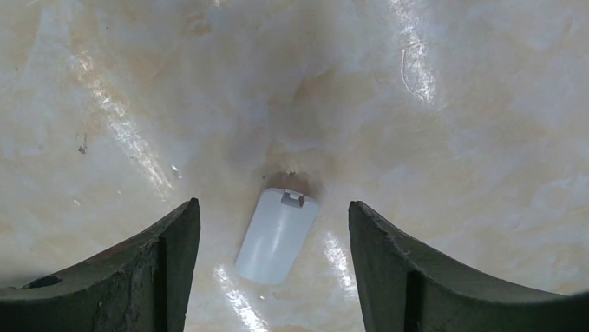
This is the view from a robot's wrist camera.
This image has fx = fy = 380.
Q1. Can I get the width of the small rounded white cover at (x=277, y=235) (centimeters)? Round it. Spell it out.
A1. three centimetres

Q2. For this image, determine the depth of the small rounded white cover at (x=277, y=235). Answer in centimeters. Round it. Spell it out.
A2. eighteen centimetres

